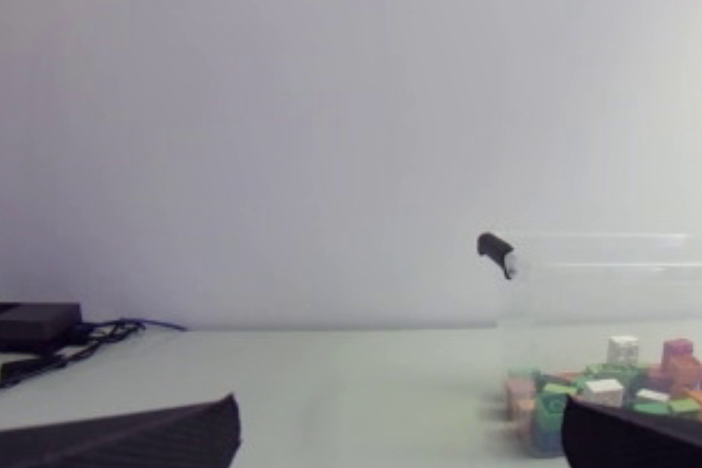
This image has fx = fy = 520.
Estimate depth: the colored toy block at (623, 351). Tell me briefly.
In camera coordinates, the colored toy block at (623, 351) has a depth of 39.9 cm.
